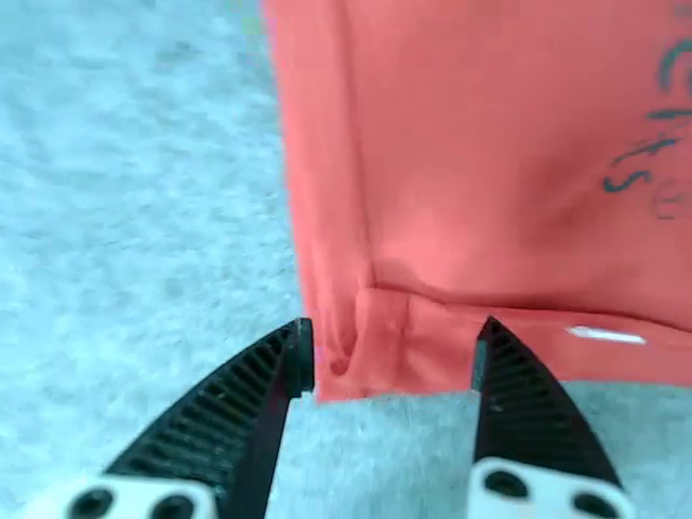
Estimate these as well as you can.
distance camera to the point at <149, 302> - 163 mm
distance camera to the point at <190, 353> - 174 mm
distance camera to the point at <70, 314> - 164 mm
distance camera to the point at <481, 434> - 87 mm
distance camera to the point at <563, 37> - 110 mm
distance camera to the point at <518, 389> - 99 mm
